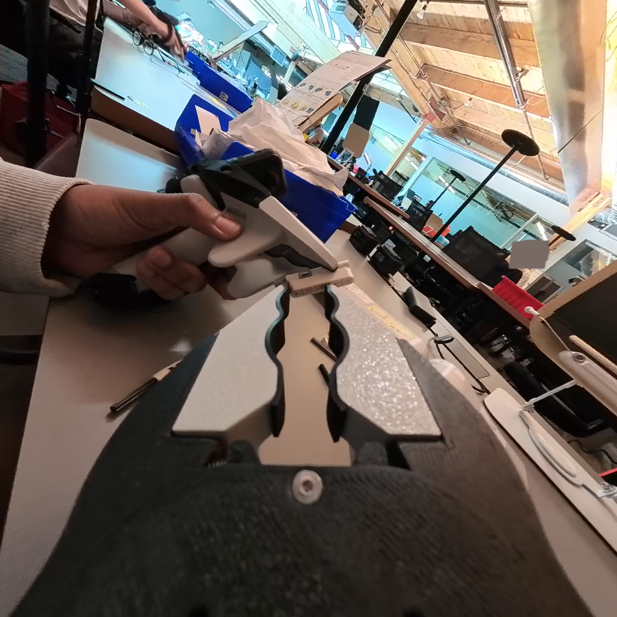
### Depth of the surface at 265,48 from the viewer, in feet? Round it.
about 15 ft

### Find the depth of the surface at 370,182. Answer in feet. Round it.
about 9 ft

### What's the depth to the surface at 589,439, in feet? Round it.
about 6 ft

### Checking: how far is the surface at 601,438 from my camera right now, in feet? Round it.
about 6 ft

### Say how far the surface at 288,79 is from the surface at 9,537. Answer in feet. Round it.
about 20 ft

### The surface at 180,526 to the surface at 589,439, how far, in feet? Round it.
about 10 ft

